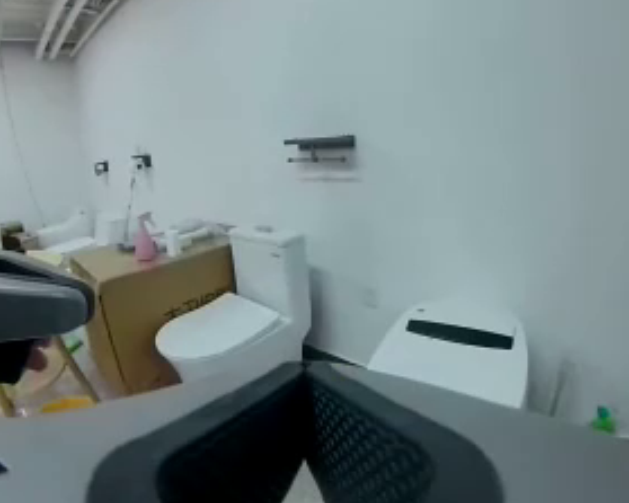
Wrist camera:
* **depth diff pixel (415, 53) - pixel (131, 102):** -148cm
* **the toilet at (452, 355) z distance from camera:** 89cm
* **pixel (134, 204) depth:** 285cm
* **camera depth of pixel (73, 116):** 370cm
